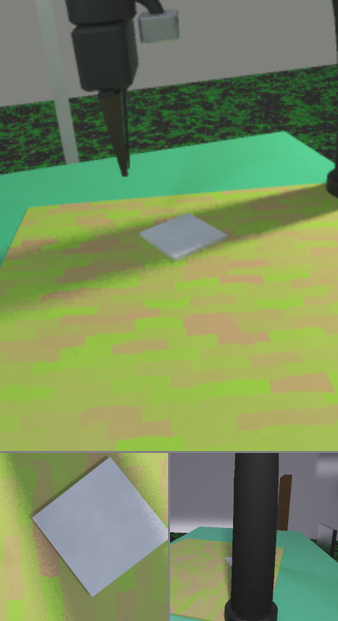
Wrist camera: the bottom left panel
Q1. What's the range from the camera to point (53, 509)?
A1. The camera is 0.230 m from point (53, 509).

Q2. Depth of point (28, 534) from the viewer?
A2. The depth is 0.235 m.

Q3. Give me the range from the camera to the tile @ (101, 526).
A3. About 0.227 m from the camera.

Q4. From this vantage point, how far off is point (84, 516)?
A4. 0.228 m or so.

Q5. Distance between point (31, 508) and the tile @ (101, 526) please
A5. Straight line: 0.059 m.

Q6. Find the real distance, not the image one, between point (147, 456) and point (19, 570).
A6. About 0.138 m.

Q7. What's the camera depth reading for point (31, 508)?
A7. Roughly 0.235 m.

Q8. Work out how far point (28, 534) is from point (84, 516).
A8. Just about 0.048 m.

